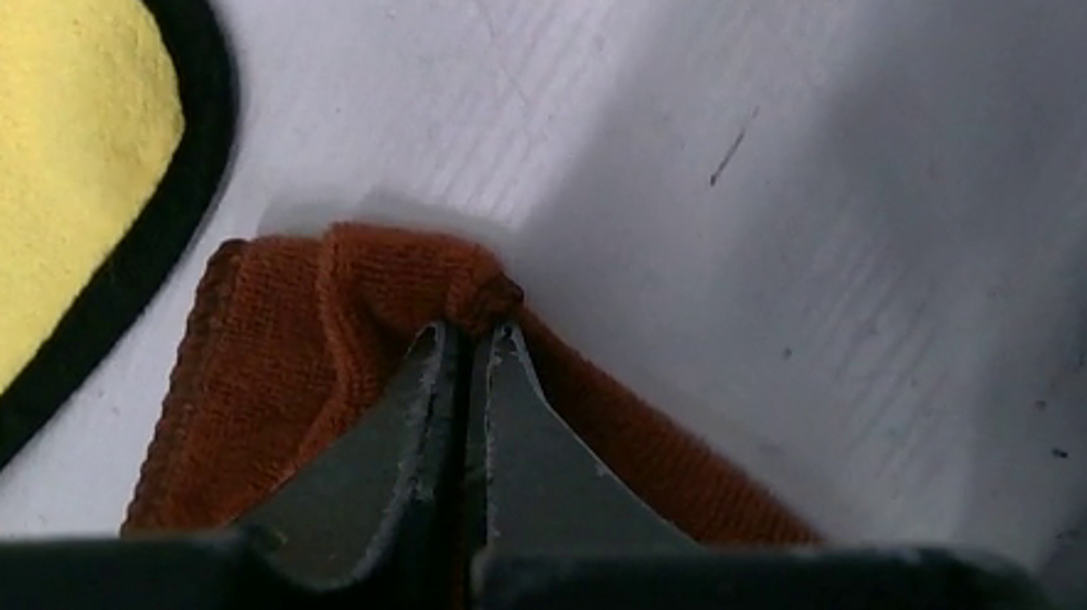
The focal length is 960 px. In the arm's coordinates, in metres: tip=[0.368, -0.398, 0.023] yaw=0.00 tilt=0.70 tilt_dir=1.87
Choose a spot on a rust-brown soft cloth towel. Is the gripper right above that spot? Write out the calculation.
Rust-brown soft cloth towel: at (303, 325)
Going straight down, the gripper lands at: (486, 319)
Error right in the picture ~ -0.032 m
Error up in the picture ~ -0.004 m
Picture right, in the arm's axes = (cos(yaw), sin(yaw)) = (cos(0.00), sin(0.00)) = (1.000, 0.000)
Picture up, in the arm's axes = (-sin(yaw), cos(yaw)) = (0.000, 1.000)
Move = error right * picture right + error up * picture up = -0.032 * (1.000, 0.000) + (-0.004) * (0.000, 1.000) = (-0.032, -0.004) m
Target = tip + move = (0.368, -0.398) + (-0.032, -0.004) = (0.336, -0.402) m
Length of the move = sqrt((-0.032)**2 + (-0.004)**2) = 0.032 m
Lined up (within 0.02 m)? 0.032 >= 0.02, so no
